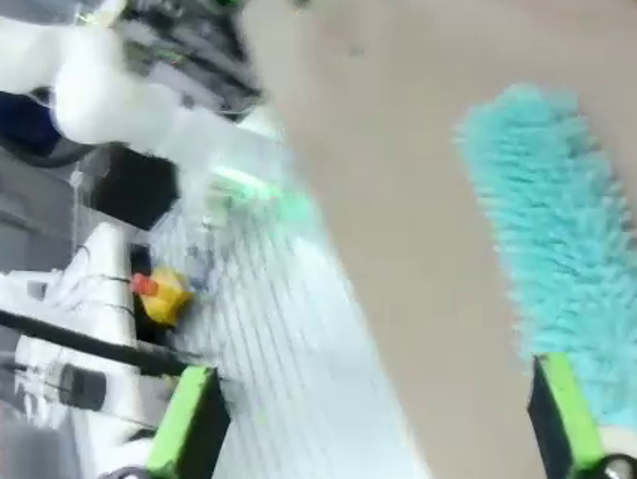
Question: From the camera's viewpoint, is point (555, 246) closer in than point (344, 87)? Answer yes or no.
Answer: Yes.

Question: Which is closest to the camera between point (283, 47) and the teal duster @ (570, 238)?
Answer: The teal duster @ (570, 238).

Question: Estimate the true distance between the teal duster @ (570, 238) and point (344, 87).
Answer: 383 millimeters.

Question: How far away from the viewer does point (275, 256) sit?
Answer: 892 millimeters.

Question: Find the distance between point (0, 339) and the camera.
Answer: 3039 millimeters.

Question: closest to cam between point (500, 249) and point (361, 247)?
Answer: Point (500, 249).

